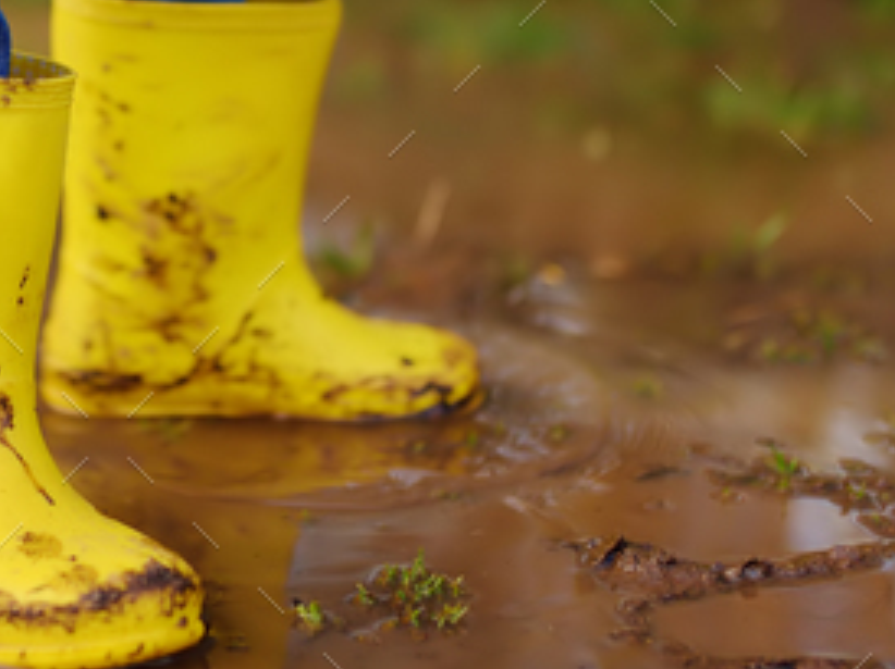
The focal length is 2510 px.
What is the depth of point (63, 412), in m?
1.10
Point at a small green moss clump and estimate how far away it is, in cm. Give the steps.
Position in the image: (416, 595)
Opposite edges: (360, 585), (468, 605)
Apparent span = √((468 - 360)² + (605 - 585)²) = 110 px
Physical span ≈ 4.1 cm
Depth = focal length · physical span / apparent span = 2510 · 4.1 / 110 = 93.6 cm
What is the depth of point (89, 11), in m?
1.06
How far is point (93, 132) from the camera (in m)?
1.08
